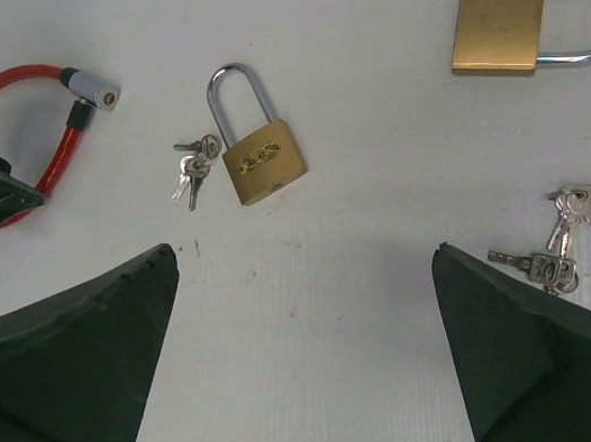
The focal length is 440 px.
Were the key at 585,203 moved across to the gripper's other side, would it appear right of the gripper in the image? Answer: no
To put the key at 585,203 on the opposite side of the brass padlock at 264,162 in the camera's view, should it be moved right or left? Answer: left
